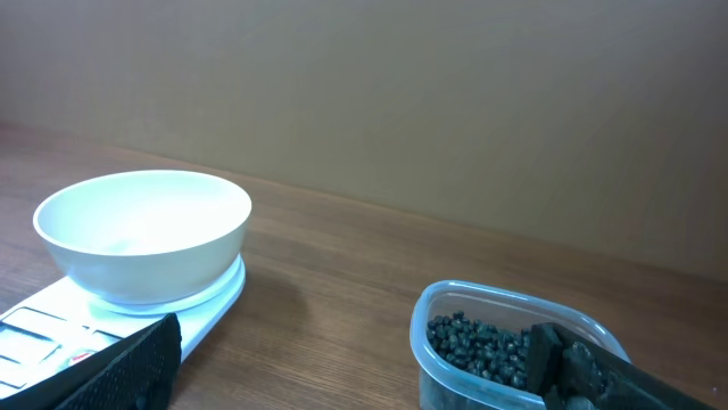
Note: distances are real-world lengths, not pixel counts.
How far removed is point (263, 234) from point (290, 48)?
296mm

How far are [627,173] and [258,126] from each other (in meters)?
0.584

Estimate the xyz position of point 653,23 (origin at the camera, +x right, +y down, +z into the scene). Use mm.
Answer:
(368, -227, 458)

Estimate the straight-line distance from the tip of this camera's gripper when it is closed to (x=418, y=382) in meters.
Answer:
0.259

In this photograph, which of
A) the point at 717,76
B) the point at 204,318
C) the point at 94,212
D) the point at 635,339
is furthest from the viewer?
the point at 717,76

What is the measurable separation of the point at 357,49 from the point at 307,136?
16.3cm

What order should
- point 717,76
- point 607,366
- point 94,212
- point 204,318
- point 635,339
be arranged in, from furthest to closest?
point 717,76
point 635,339
point 94,212
point 204,318
point 607,366

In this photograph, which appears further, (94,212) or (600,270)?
(600,270)

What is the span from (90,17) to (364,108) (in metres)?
0.514

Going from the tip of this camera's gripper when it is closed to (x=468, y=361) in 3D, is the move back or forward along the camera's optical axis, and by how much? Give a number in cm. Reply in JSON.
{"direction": "forward", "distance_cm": 18.4}

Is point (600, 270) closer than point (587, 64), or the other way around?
point (587, 64)

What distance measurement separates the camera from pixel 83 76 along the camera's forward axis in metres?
0.690

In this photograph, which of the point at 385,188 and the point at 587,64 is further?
the point at 385,188

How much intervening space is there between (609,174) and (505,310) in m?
0.346

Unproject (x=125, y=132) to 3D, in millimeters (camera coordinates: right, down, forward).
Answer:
(-459, -140, 716)

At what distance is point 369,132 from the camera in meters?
0.601

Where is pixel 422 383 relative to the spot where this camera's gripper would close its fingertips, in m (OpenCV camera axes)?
(0.049, 0.104, 0.191)

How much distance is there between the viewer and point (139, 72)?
659mm

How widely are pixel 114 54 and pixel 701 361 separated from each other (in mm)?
956

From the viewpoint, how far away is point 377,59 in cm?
55.5

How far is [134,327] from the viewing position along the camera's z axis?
30.0 cm

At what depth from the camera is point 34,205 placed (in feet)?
1.619

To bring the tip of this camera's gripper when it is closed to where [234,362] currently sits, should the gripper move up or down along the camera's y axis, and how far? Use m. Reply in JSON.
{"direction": "down", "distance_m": 0.100}

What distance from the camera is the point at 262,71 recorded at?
1.982 ft

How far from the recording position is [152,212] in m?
0.393

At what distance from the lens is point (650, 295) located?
1.627 ft

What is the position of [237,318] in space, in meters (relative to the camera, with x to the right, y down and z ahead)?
(-0.120, 0.111, 0.359)
